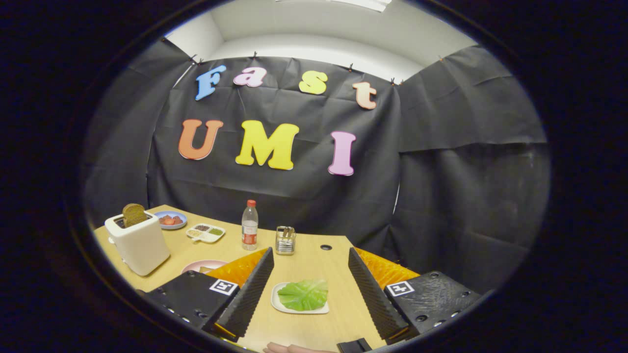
Input: Depth to the leafy greens seen at <303, 294>, please. [inches] Just the number.
Output: 12.3
Input: Depth to the bottle seen at <249, 225>, please. [inches] Just the number.
Output: 20.3
Input: Depth to point <252, 215>, please. [inches] Just the number.
Output: 20.6
Input: Depth to point <268, 183>, please. [inches] Just the number.
Output: 35.6
